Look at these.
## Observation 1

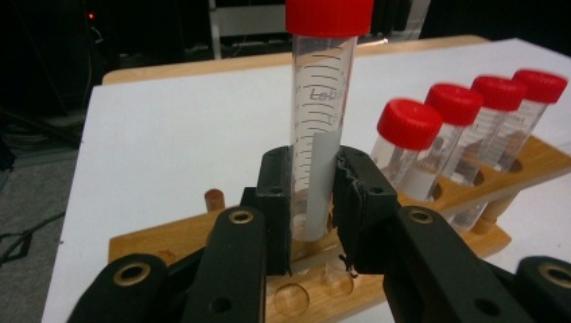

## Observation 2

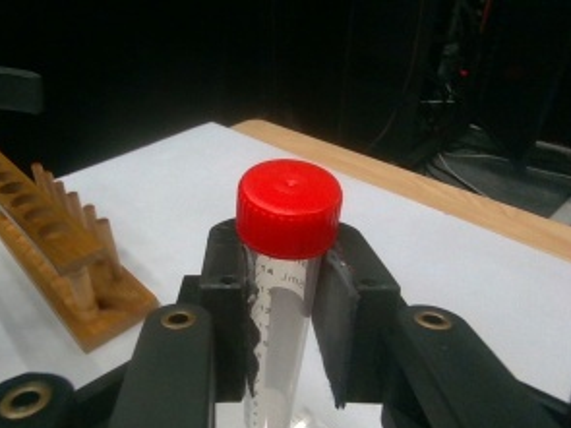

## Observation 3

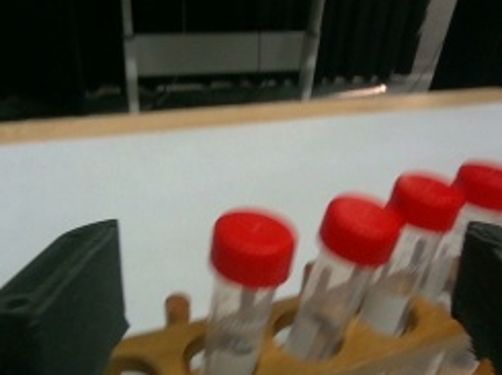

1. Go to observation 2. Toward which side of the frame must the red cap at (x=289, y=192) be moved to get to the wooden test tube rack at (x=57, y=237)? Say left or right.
left
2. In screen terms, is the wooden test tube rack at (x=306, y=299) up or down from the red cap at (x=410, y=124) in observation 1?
down
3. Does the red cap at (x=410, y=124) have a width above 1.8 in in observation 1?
no
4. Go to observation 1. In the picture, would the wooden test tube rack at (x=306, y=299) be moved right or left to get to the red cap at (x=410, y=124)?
right
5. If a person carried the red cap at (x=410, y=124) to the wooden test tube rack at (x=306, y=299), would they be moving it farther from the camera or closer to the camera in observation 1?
farther
